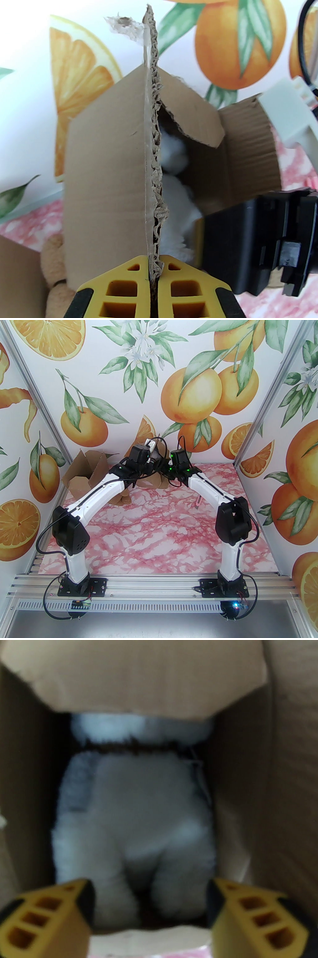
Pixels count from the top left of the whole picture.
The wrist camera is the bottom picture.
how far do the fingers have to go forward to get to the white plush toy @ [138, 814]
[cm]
4.5 cm
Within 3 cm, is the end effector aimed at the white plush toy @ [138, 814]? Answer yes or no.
Yes
